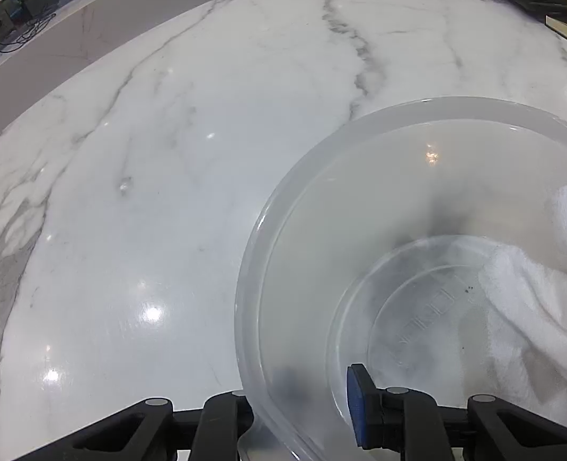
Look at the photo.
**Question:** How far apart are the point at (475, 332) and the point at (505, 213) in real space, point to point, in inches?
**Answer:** Somewhere around 2.1 in.

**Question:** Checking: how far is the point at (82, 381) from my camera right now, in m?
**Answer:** About 0.166 m.

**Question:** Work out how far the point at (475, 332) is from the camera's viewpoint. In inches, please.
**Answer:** The point at (475, 332) sits about 5.4 in away.

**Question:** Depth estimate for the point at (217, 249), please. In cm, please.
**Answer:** Maybe 19.5 cm.

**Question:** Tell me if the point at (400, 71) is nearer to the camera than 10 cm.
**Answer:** No

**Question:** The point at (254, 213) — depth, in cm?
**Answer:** Close to 20.4 cm.

